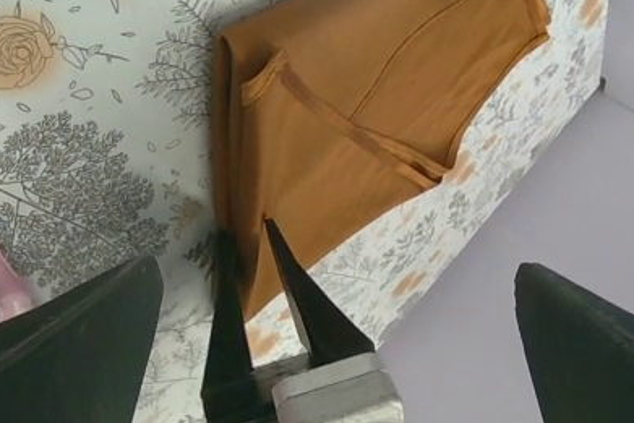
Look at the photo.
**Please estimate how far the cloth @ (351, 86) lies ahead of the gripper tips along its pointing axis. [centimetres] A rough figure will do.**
Around 20 centimetres to go.

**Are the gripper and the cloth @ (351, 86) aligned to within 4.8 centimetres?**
No

